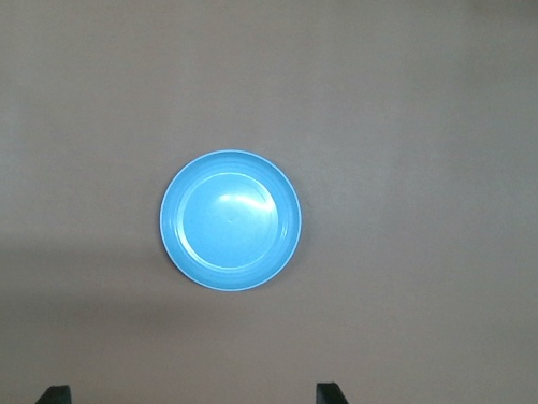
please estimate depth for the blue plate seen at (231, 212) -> Maybe 24 inches.
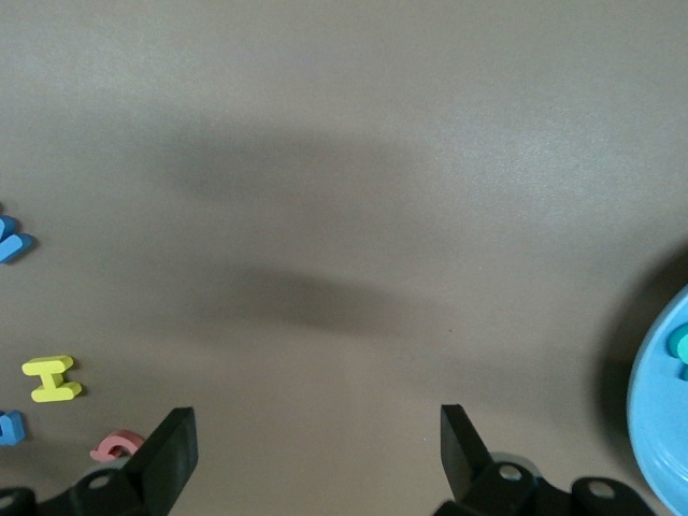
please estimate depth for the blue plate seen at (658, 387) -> Maybe 9 inches.
